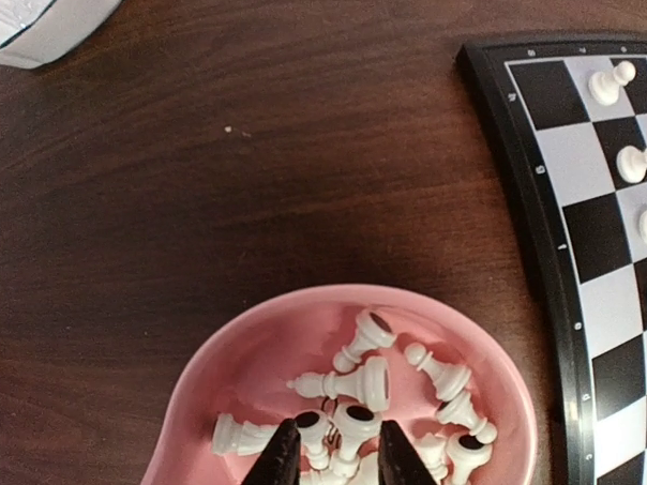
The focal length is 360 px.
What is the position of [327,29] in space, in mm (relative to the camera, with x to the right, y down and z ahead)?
(1, -101, 151)

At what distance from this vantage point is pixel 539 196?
0.120m

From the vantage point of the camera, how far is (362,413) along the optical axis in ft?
0.379

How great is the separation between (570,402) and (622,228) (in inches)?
2.98

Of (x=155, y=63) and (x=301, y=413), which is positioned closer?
(x=301, y=413)

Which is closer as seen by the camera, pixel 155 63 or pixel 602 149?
pixel 602 149

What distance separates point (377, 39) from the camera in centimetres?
14.9

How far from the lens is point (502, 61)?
0.413 feet

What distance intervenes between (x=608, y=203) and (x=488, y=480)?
0.120 meters

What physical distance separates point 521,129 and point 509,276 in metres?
0.060

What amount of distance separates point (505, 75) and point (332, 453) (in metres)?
0.164

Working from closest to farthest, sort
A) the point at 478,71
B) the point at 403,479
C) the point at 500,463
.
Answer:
the point at 403,479 → the point at 500,463 → the point at 478,71

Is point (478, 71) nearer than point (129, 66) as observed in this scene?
Yes

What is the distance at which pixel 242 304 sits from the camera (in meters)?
0.144

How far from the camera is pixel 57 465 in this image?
147 mm

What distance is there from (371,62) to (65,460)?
0.886ft

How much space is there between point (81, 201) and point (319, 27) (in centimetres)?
14.7

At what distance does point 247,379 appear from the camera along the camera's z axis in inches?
5.07

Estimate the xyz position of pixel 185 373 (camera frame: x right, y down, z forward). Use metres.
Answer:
(-0.044, 0.041, 0.104)

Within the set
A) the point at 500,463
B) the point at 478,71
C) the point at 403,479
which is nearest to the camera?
the point at 403,479

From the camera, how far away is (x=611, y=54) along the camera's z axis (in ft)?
0.398

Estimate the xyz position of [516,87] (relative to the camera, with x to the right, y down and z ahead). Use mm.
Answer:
(79, -64, 124)

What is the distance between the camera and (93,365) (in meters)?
0.149
